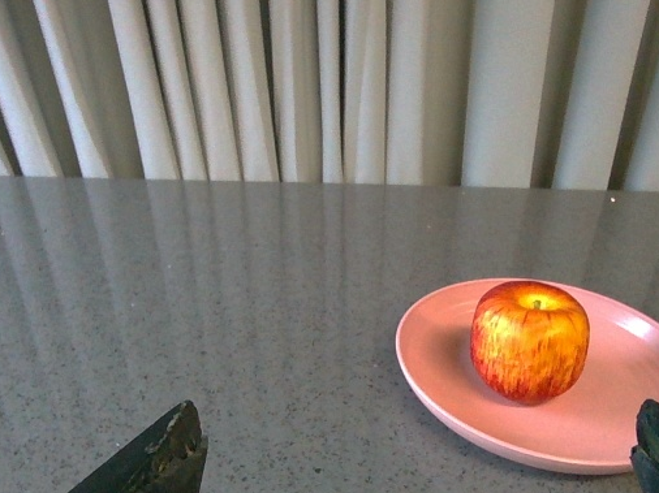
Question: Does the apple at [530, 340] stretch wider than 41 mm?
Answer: Yes

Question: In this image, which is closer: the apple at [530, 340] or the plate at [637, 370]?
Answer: The apple

